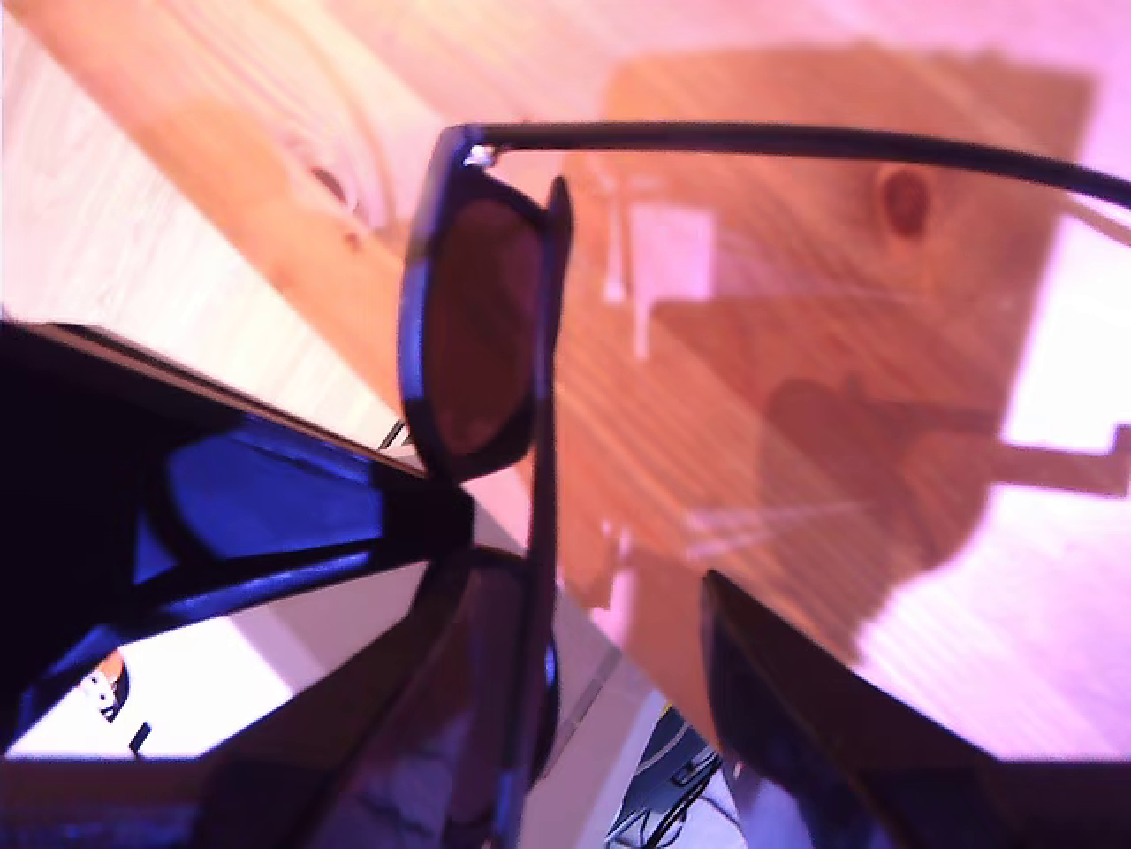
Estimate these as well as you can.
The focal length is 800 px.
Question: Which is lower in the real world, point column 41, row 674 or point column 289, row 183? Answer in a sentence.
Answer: The one that's lower is point column 289, row 183.

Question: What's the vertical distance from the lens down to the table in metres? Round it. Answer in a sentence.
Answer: The lens's height over the table is 0.22 meters.

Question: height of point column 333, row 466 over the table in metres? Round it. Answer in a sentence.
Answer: Point column 333, row 466 is 0.12 meters above the table.

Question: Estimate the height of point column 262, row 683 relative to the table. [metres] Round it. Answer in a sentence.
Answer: Measured up from the table, point column 262, row 683 is at 0.00 meters.

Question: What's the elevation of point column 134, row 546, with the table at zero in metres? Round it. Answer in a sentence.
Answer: Measured up from the table, point column 134, row 546 is at 0.14 meters.

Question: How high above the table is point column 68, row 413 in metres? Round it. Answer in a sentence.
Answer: Measured up from the table, point column 68, row 413 is at 0.15 meters.

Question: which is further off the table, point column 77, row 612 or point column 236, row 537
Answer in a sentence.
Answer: The one that's higher is point column 77, row 612.

